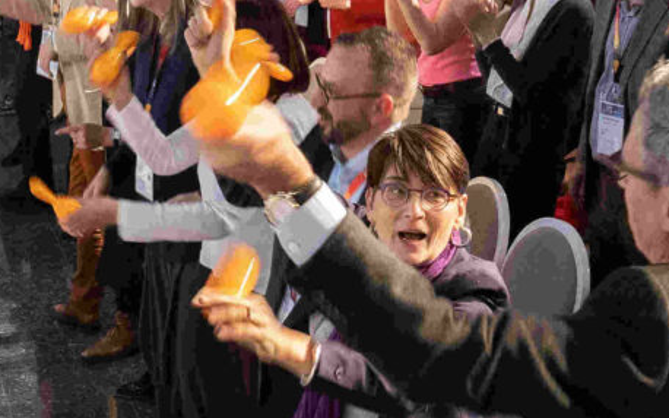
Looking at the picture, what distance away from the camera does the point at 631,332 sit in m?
1.43

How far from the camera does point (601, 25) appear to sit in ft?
12.6

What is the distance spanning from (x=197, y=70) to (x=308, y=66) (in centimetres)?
43

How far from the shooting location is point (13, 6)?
4.84m

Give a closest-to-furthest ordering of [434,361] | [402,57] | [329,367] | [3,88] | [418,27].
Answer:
[434,361] < [329,367] < [402,57] < [418,27] < [3,88]

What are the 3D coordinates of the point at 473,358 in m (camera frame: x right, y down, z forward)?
(0.14, 0.15, 1.41)

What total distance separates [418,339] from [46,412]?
325cm

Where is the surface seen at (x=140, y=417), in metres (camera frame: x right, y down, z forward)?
(-0.60, 0.65, 4.44)

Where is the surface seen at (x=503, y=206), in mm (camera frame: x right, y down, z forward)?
(385, -5, 3242)

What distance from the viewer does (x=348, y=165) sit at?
2.85 m

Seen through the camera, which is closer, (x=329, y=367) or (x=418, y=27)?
(x=329, y=367)

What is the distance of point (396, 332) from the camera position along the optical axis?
1.40 meters

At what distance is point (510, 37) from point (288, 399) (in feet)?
4.76

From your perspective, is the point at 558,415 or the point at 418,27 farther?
the point at 418,27

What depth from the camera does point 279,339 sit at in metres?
1.47

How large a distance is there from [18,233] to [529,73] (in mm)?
2953

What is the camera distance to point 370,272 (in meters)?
1.40

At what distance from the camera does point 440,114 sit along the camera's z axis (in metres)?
4.65

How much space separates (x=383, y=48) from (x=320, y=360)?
85 cm

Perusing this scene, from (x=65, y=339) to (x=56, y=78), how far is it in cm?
93

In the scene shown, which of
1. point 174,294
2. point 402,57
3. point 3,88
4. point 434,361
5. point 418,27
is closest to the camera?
point 434,361

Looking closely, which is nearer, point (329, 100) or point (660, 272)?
point (660, 272)

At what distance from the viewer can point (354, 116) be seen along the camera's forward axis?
2846mm
